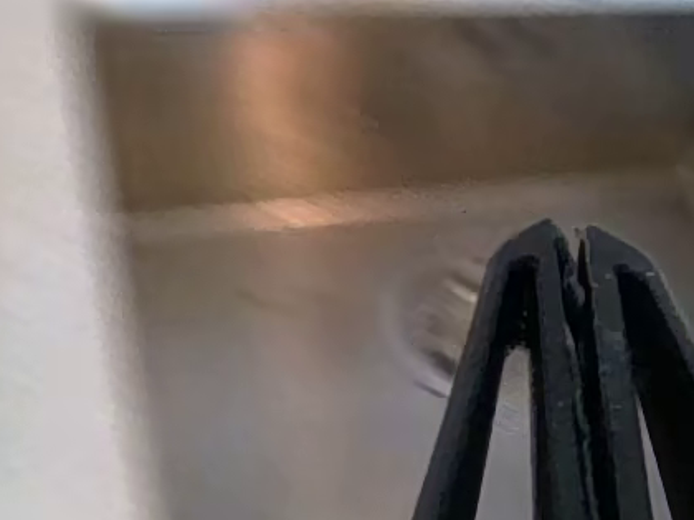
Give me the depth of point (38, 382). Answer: 456 millimeters.
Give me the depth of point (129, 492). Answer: 438 millimeters.
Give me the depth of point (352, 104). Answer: 554 millimeters.
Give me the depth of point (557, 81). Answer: 576 millimeters.
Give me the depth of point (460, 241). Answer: 609 millimeters.
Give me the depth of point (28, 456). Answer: 440 millimeters.
